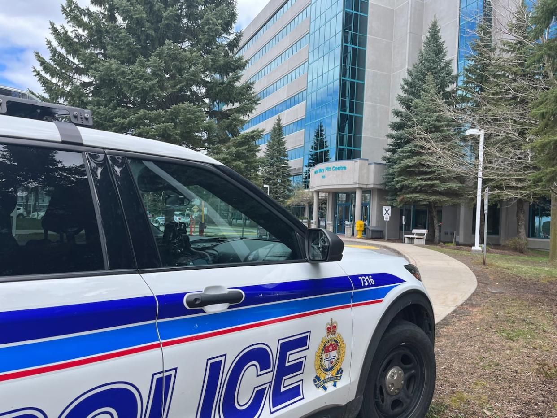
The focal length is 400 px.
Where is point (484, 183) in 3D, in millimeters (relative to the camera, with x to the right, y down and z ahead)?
(11157, -1396, 21891)

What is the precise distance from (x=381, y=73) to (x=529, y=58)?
107 feet

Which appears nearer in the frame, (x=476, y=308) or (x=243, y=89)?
(x=476, y=308)

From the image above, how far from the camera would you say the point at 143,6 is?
16281 mm

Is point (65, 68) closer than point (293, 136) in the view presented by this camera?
Yes

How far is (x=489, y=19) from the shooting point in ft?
40.2

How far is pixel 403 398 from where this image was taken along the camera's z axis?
286cm

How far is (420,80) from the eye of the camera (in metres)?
26.4

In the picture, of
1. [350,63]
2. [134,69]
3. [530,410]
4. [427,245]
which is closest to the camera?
[530,410]

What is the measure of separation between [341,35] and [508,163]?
28784mm

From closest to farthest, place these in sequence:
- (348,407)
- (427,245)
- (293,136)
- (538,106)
1. (348,407)
2. (538,106)
3. (427,245)
4. (293,136)

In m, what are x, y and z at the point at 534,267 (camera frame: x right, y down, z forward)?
(7.94, 1.80, 12.53)

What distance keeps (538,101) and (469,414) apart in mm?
5588

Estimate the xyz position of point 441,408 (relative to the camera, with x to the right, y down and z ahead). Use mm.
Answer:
(1328, 1628, 3295)

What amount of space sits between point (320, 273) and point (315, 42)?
143ft

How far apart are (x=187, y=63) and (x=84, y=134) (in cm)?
1517

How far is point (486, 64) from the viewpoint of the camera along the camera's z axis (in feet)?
59.7

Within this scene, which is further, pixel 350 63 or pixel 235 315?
pixel 350 63

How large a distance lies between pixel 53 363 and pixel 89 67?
57.6ft

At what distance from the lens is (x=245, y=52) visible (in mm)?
65562

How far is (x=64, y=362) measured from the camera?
1307mm

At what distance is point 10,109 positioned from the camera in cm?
168

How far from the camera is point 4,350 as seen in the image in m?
1.20
